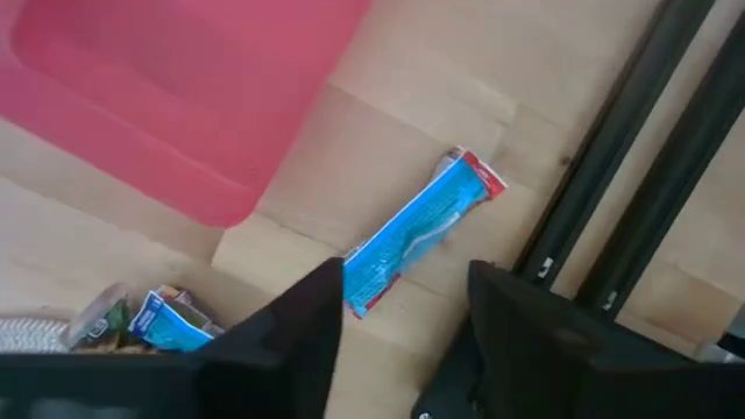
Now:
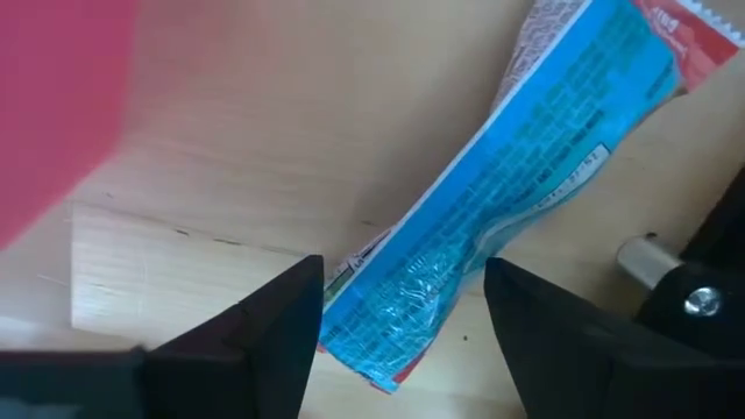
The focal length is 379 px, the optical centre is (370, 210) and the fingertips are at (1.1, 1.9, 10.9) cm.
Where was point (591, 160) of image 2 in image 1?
[454, 216]
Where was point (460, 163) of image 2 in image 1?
[403, 211]
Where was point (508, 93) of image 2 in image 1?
[424, 188]
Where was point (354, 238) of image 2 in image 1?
[357, 240]
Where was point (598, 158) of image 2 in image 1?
[456, 216]
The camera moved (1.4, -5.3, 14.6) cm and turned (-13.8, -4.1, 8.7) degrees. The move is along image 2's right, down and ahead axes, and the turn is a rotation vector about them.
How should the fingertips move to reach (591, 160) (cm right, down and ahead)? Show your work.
Match in image 1: (454, 216)
Lens distortion: small
Corrected for the turn = (454, 216) rotated by (13.8, 4.1, -8.7) degrees = (479, 107)
Shift in x = 479 − 591 = -112 px
Pixels from centre = 479 − 370 = 109 px
Depth = (focal length × move right − pixels from centre × move ahead) ÷ shift = (379 × 1.4 − 109 × 14.6) ÷ (-112) = (530.6 − 1591.4) ÷ (-112) = -1060.8 ÷ (-112) = 9.5 cm
Right of the camera = (x − centre x) × depth ÷ focal length = (591 − 370) × 9.5 ÷ 379 = 5.5 cm
Down from the camera = (y − centre y) × depth ÷ focal length = (160 − 210) × 9.5 ÷ 379 = -1.3 cm
From the fingertips = (right, down, depth) − fingertips = (5.5, -1.3, 9.5) − (1.1, 1.9, 10.9) = (4.4, -3.2, -1.4) cm
Between the fingers? no
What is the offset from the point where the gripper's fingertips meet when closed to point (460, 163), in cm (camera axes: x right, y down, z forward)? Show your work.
Match in image 1: (403, 211)
Lens distortion: small
Corrected for the turn = (403, 211) rotated by (13.8, 4.1, -8.7) degrees = (425, 110)
Shift in y = 110 − 163 = -53 px
Pixels from centre = 110 − 210 = -100 px
Depth = (focal length × move down − pixels from centre × move ahead) ÷ shift = (379 × (-5.3) − (-100) × 14.6) ÷ (-53) = (-2008.7 − (-1460)) ÷ (-53) = -548.7 ÷ (-53) = 10.4 cm
Right of the camera = (x − centre x) × depth ÷ focal length = (460 − 370) × 10.4 ÷ 379 = 2.5 cm
Down from the camera = (y − centre y) × depth ÷ focal length = (163 − 210) × 10.4 ÷ 379 = -1.3 cm
From the fingertips = (right, down, depth) − fingertips = (2.5, -1.3, 10.4) − (1.1, 1.9, 10.9) = (1.4, -3.2, -0.5) cm
Between the fingers? no
